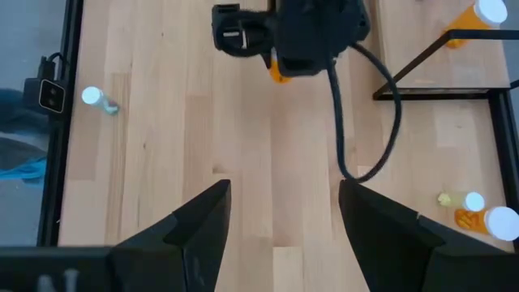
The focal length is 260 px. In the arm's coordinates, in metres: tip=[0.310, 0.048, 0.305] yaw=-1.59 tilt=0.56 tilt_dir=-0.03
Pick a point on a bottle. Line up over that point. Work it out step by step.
Bottle: pixel (483, 16)
Going straight down, the gripper lands at: (264, 195)
Offset right in the image ~ 0.294 m
Offset up in the image ~ 0.238 m
Image right, in the arm's axes = (cos(yaw), sin(yaw)) = (cos(-1.59), sin(-1.59)) = (-0.019, -1.000)
Image up, in the arm's axes = (-sin(yaw), cos(yaw)) = (1.000, -0.019)
Move = offset right * image right + offset up * image up = 0.294 * (-0.019, -1.000) + 0.238 * (1.000, -0.019) = (0.232, -0.299) m
Goal = tip + move = (0.310, 0.048) + (0.232, -0.299) = (0.542, -0.251) m
Distance to move = sqrt(0.232**2 + (-0.299)**2) = 0.378 m
Lined up to begin with (within 0.02 m)? 0.378 >= 0.02, so no
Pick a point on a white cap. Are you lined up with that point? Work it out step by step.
White cap: pixel (501, 217)
Going straight down, the gripper lands at: (264, 195)
Offset right in the image ~ 0.324 m
Offset up in the image ~ -0.029 m
Image right, in the arm's axes = (cos(yaw), sin(yaw)) = (cos(-1.59), sin(-1.59)) = (-0.019, -1.000)
Image up, in the arm's axes = (-sin(yaw), cos(yaw)) = (1.000, -0.019)
Move = offset right * image right + offset up * image up = 0.324 * (-0.019, -1.000) + (-0.029) * (1.000, -0.019) = (-0.035, -0.323) m
Goal = tip + move = (0.310, 0.048) + (-0.035, -0.323) = (0.275, -0.275) m
Distance to move = sqrt((-0.035)**2 + (-0.323)**2) = 0.325 m
Lined up (within 0.02 m)? 0.325 >= 0.02, so no
